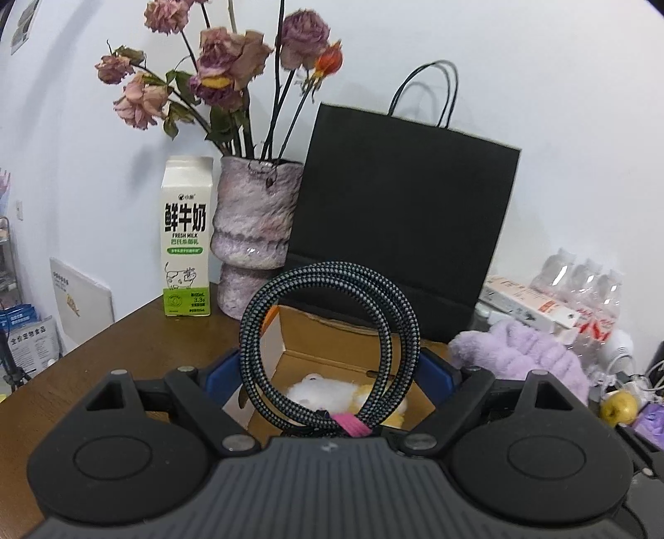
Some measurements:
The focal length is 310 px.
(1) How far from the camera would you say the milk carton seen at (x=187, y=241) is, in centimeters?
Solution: approximately 39.7 cm
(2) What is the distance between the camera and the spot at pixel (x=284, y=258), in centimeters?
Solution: approximately 42.9 cm
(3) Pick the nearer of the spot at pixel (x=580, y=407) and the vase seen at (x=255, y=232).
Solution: the spot at pixel (x=580, y=407)
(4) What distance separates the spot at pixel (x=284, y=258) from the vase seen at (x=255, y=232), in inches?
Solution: approximately 2.2 in
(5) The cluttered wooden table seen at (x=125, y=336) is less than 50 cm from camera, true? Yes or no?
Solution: yes
